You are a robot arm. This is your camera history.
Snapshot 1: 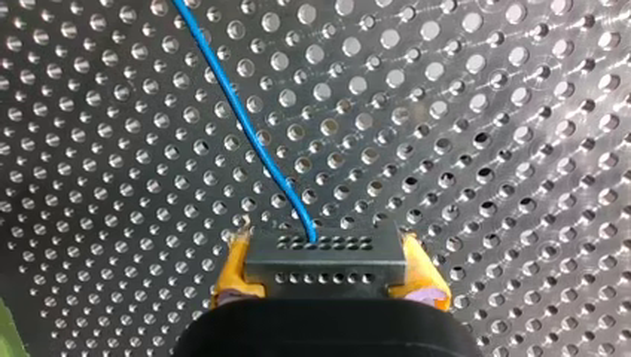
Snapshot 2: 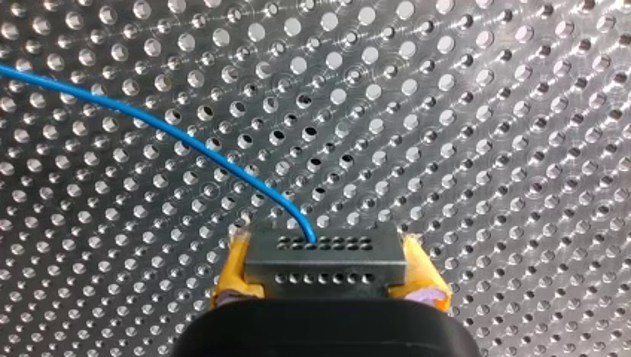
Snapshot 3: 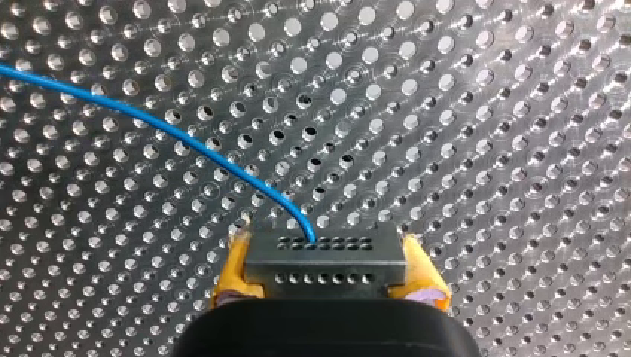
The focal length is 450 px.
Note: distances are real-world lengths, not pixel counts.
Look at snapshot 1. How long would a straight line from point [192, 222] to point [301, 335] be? 0.222 metres
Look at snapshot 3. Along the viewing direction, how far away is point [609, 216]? 0.276 metres
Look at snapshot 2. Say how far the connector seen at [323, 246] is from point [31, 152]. 0.245 metres
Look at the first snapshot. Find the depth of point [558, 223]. 0.248 metres
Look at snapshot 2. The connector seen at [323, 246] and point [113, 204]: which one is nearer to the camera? the connector seen at [323, 246]
